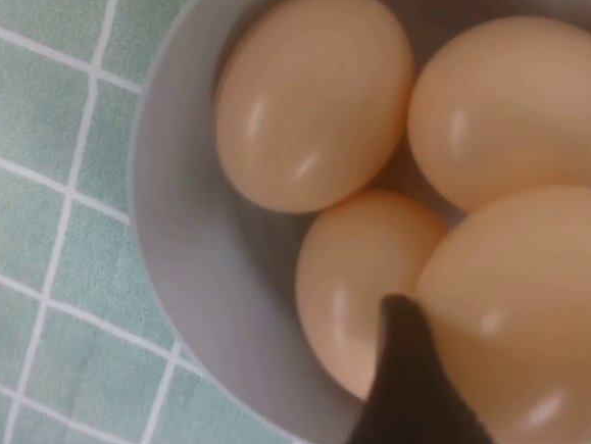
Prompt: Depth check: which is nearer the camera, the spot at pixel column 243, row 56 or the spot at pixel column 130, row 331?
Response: The spot at pixel column 243, row 56.

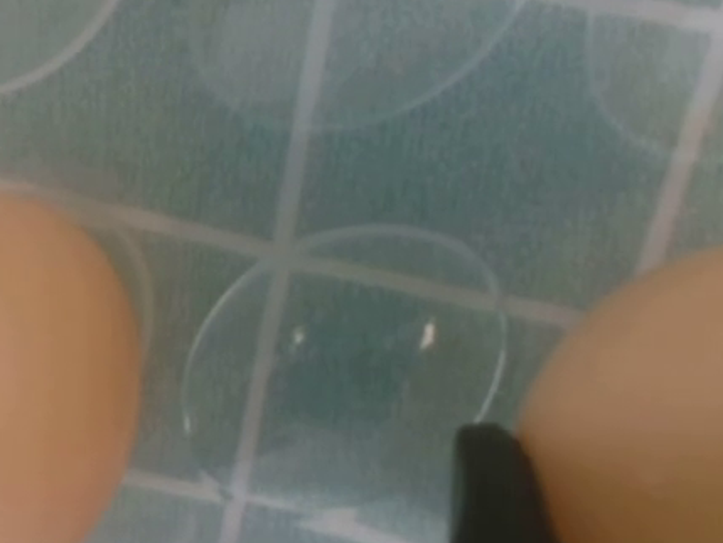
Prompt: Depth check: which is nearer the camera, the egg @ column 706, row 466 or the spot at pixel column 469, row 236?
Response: The egg @ column 706, row 466.

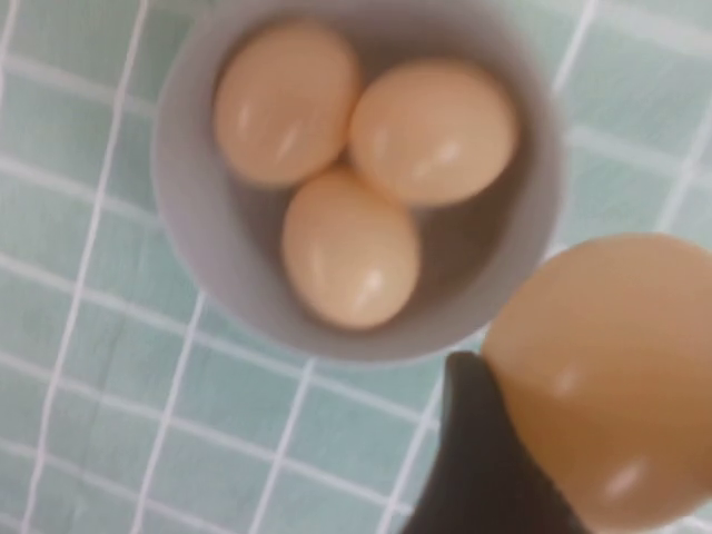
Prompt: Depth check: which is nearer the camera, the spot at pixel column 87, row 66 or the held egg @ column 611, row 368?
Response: The held egg @ column 611, row 368.

